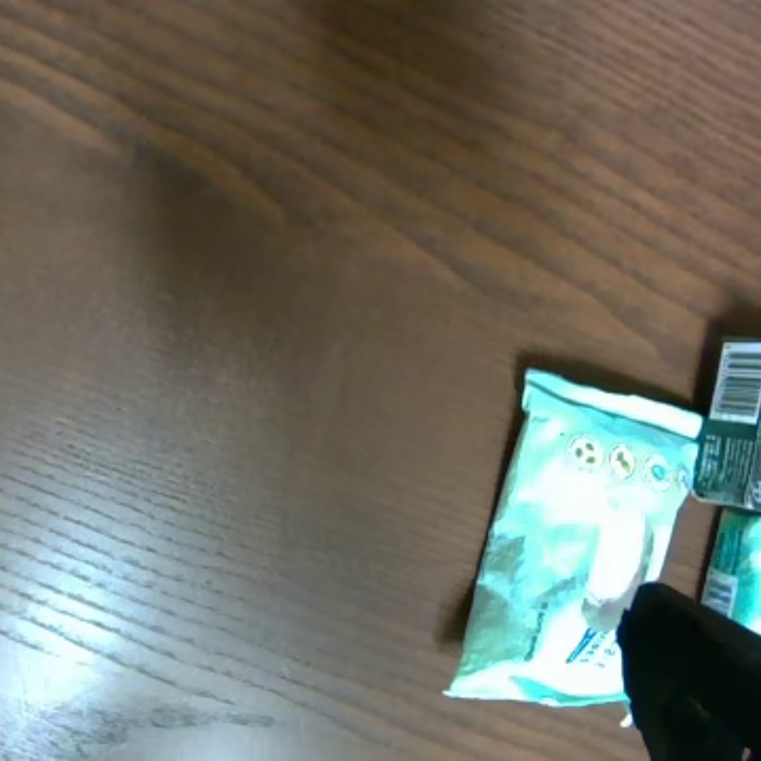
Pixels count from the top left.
<question>Suppose this picture is shown in an ordinary, unmirrored preview. Does the barcode near (743, 366) appear on the left or right side of the pale green packet near (607, 447)?</question>
<answer>right</answer>
<question>If a cursor that belongs on the barcode near (743, 366) sat on the pale green packet near (607, 447) instead, which way would it be off, left or right?</question>
<answer>left</answer>
